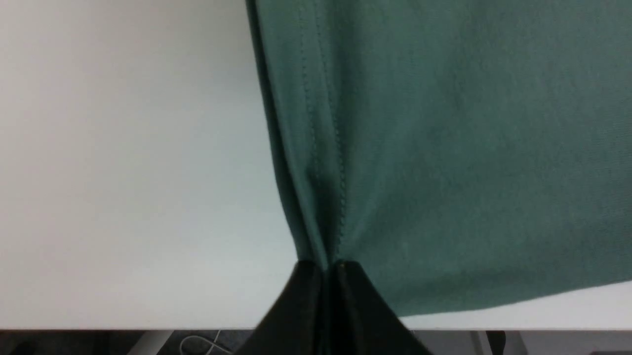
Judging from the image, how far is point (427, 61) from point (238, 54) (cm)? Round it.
It comes to 8 cm.
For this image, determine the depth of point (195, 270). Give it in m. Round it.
Estimated at 0.24 m.
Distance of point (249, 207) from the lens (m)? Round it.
Depth: 0.22 m.
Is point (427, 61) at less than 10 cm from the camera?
no
